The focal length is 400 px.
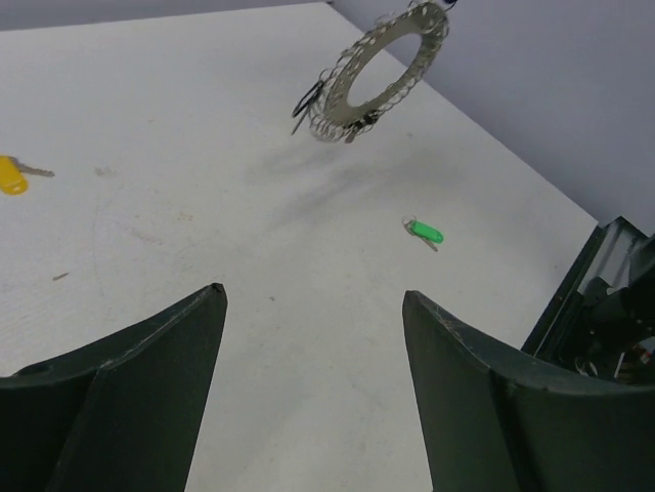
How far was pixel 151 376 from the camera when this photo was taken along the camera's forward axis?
0.293ft

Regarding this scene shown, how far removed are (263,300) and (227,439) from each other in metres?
0.128

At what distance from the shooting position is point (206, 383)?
0.126 metres

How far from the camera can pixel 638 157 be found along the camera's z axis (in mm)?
657

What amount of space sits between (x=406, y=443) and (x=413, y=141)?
0.457 meters

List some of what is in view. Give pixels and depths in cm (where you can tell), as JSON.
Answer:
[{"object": "green-headed key", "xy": [425, 232], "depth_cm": 52.1}, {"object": "yellow-headed key", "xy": [12, 174]}, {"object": "rail", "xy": [567, 297], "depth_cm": 54.9}]

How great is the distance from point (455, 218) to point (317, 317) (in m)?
0.275

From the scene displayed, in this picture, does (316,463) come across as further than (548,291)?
No

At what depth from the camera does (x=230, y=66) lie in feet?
1.983

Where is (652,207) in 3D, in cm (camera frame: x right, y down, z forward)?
(55.6, -7.3, 67.6)

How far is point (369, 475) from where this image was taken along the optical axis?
0.332 meters

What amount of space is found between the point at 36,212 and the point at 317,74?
1.553 ft

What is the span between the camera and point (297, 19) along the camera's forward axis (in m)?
0.764

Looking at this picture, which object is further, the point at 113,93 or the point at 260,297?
the point at 113,93

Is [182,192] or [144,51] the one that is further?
[144,51]

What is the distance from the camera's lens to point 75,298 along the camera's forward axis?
336 millimetres

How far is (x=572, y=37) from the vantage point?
64.3 cm

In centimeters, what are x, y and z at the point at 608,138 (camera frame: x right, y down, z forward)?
(47.9, -18.9, 67.3)
